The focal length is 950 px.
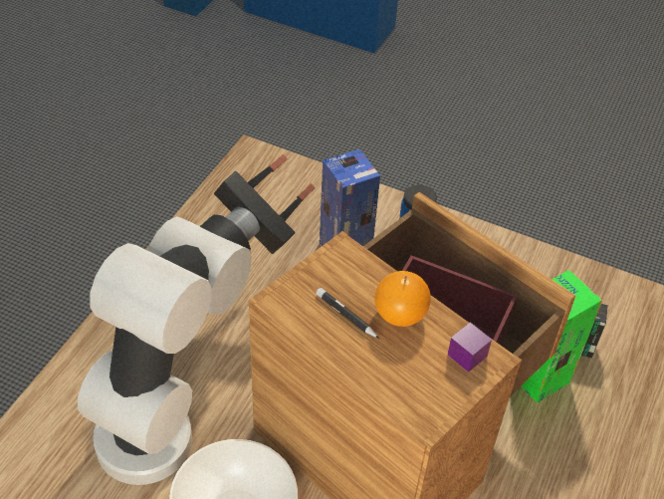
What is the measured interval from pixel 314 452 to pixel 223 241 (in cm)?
32.1

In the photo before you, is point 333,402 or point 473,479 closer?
point 333,402

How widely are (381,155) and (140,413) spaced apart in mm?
1644

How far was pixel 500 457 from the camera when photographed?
1.402 m

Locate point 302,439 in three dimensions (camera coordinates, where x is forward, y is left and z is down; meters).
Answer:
(1.306, 0.041, 0.262)

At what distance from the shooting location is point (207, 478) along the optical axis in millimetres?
1342

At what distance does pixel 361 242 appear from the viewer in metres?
1.615

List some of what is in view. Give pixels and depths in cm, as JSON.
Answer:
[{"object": "box", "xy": [348, 197], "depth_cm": 151.6}, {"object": "bowl", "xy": [233, 496], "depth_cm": 133.9}, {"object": "cube", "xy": [469, 347], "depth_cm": 112.1}, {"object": "pen", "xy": [345, 312], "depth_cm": 118.1}]

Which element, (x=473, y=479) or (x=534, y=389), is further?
(x=534, y=389)

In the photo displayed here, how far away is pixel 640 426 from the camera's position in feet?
4.751

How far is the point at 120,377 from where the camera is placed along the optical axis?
1.252m

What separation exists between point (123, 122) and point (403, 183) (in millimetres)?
855

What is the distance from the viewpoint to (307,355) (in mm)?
1156

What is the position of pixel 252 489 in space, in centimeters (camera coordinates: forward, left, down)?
(134.6, 11.3, 34.1)

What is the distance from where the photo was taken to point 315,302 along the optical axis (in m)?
1.203

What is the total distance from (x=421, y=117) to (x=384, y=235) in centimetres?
161.6

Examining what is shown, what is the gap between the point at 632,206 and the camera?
2.664 metres
